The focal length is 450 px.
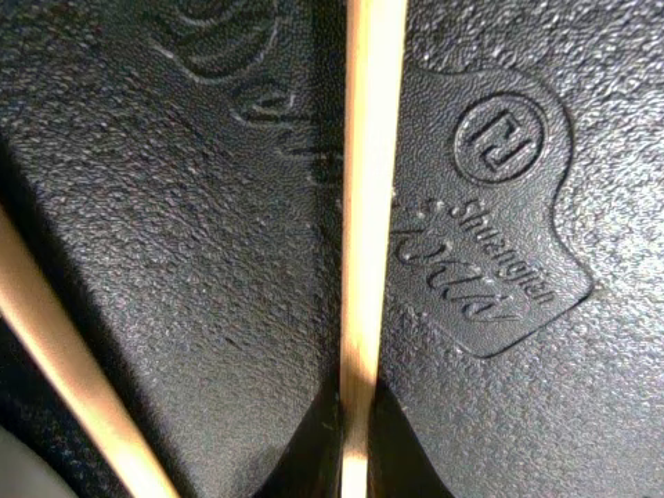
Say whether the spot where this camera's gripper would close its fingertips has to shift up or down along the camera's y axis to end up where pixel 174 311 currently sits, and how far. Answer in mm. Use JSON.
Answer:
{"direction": "up", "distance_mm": 23}

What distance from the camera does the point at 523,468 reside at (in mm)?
107

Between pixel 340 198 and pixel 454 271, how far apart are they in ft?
0.079

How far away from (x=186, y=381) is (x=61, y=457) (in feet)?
0.144

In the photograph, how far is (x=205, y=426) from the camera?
0.333 feet

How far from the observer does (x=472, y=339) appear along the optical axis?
0.086m

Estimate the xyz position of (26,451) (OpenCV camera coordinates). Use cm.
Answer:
(-6.9, 4.6, 10.4)

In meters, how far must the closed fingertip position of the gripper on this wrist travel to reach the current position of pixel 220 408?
0.027

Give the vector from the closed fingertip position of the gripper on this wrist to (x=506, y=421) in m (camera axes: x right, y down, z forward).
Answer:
(0.036, 0.004, 0.004)

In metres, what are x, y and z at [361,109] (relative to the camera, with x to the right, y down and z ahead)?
(0.004, -0.019, 0.063)

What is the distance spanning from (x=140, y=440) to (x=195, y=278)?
50 millimetres

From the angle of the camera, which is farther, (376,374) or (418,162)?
(376,374)

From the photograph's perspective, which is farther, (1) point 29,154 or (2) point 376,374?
(2) point 376,374

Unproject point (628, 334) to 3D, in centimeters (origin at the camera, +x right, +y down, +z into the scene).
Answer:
(5.7, 1.6, 8.4)

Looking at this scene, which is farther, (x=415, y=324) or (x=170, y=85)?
(x=415, y=324)

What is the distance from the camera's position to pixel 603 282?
78 millimetres

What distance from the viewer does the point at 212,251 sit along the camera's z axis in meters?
0.077

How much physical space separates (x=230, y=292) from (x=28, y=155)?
0.038 m

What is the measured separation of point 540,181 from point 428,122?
0.067 feet

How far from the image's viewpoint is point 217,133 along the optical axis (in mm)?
66

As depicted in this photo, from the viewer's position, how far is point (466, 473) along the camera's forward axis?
0.109 m

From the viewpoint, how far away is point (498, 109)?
0.063m

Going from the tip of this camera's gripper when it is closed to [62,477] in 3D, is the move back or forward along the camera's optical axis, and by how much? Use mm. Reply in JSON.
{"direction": "forward", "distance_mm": 19}

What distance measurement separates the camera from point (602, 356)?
87 mm

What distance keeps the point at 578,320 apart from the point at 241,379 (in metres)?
0.068
